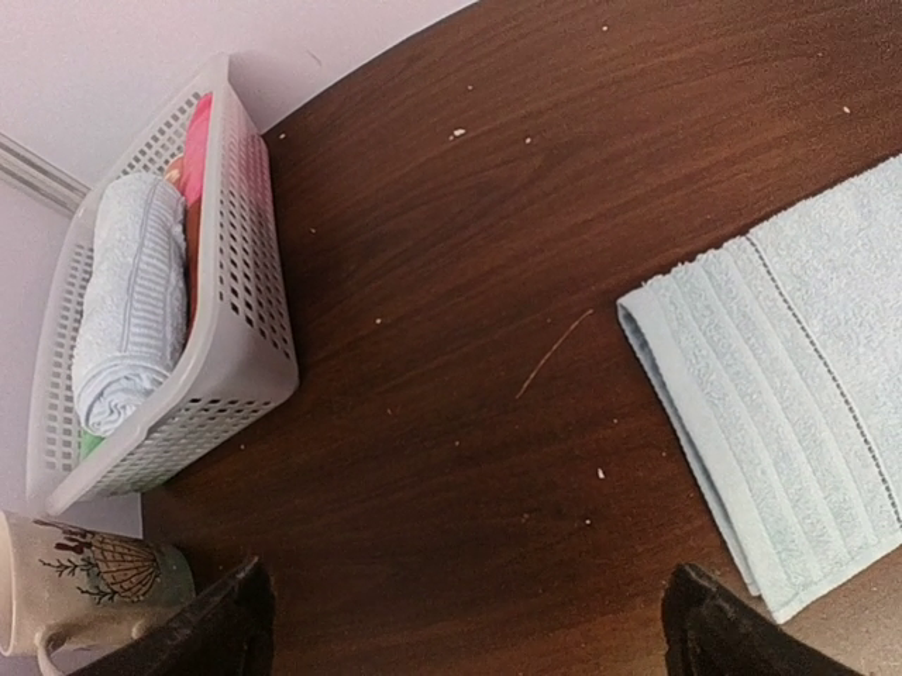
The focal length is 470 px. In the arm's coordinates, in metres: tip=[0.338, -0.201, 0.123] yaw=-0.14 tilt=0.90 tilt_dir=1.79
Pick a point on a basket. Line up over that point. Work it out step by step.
Basket: pixel (236, 372)
Where the gripper would land: (571, 569)
Error right in the image ≈ -0.147 m
Error up in the image ≈ 0.088 m
Image right, in the arm's axes = (cos(yaw), sin(yaw)) = (cos(-0.14), sin(-0.14)) = (0.990, -0.140)
Image up, in the arm's axes = (-sin(yaw), cos(yaw)) = (0.140, 0.990)
Move = error right * image right + error up * image up = -0.147 * (0.990, -0.140) + 0.088 * (0.140, 0.990) = (-0.133, 0.108) m
Goal = tip + move = (0.338, -0.201) + (-0.133, 0.108) = (0.205, -0.093) m
Length of the move = sqrt((-0.133)^2 + 0.108^2) = 0.171 m
Lined up already (within 0.02 m)? 0.171 >= 0.02, so no
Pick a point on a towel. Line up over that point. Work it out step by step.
Towel: pixel (130, 341)
Where the gripper would land: (571, 569)
Error right in the image ≈ -0.182 m
Error up in the image ≈ 0.093 m
Image right, in the arm's axes = (cos(yaw), sin(yaw)) = (cos(-0.14), sin(-0.14)) = (0.990, -0.140)
Image up, in the arm's axes = (-sin(yaw), cos(yaw)) = (0.140, 0.990)
Move = error right * image right + error up * image up = -0.182 * (0.990, -0.140) + 0.093 * (0.140, 0.990) = (-0.167, 0.118) m
Goal = tip + move = (0.338, -0.201) + (-0.167, 0.118) = (0.171, -0.083) m
Length of the move = sqrt((-0.167)^2 + 0.118^2) = 0.204 m
Lined up already (within 0.02 m)? 0.204 >= 0.02, so no
